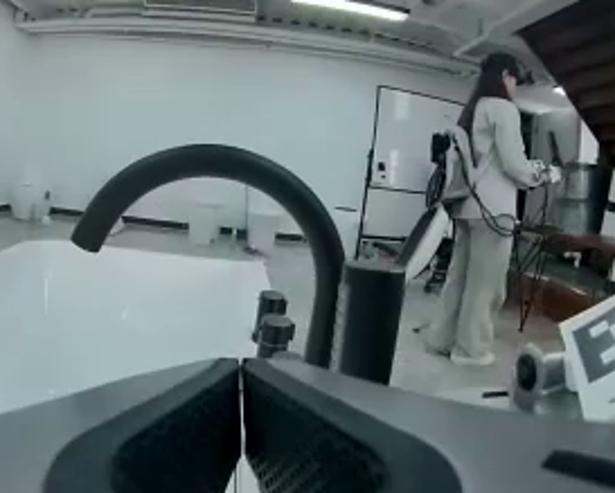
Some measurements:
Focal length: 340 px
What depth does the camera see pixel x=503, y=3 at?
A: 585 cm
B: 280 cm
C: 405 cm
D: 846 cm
B
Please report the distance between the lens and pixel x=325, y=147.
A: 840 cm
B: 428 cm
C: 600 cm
B
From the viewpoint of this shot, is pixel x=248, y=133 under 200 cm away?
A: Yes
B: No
B
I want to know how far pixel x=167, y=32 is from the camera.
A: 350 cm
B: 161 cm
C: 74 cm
A
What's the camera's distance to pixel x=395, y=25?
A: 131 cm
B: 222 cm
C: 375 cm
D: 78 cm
C
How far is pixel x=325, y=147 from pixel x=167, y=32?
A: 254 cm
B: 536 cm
A
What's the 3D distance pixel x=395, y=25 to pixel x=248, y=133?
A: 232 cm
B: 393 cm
A
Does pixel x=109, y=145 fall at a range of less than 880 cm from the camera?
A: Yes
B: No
A
